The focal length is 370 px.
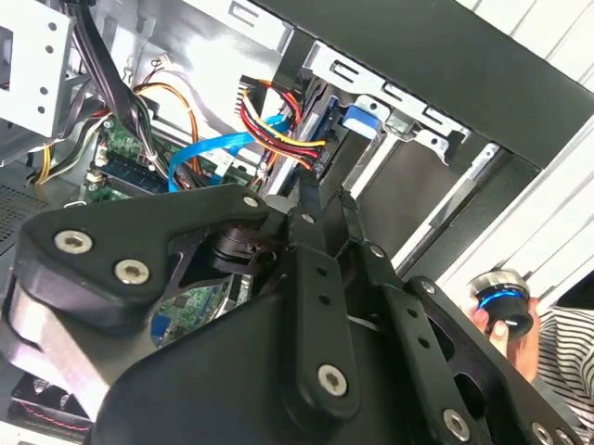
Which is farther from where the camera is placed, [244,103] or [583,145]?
[583,145]

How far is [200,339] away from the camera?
0.220 ft

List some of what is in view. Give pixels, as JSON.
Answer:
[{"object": "blue flat disk wire", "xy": [205, 146]}]

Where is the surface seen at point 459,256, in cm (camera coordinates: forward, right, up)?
(19.6, 8.8, -1.9)

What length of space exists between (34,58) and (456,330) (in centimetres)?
20.3

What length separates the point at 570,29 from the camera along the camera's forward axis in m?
0.30

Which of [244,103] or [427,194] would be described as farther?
[427,194]

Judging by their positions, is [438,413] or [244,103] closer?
[438,413]

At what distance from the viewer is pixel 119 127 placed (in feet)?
1.08

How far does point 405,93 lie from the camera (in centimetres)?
15.9

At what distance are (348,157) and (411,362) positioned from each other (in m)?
0.13

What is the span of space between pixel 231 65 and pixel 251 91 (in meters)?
0.14

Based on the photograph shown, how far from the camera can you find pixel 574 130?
0.523ft

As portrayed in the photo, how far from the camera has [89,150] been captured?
0.35 m

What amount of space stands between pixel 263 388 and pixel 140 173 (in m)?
0.32

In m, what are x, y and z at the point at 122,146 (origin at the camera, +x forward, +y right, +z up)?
(0.339, -0.159, 0.068)

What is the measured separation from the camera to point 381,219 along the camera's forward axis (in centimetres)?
29.9

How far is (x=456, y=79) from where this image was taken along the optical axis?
151 millimetres
